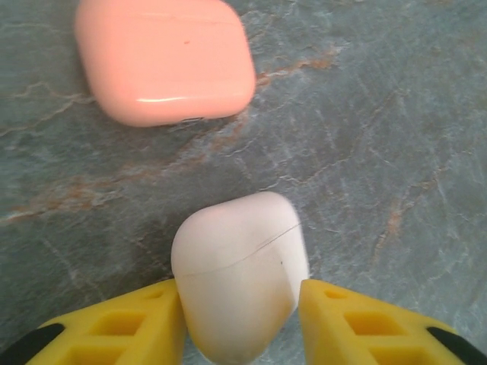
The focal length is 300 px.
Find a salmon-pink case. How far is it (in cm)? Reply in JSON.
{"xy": [166, 61], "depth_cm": 9.4}
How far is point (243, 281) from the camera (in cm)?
7.7
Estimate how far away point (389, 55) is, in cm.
19.9
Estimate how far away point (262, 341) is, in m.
0.081
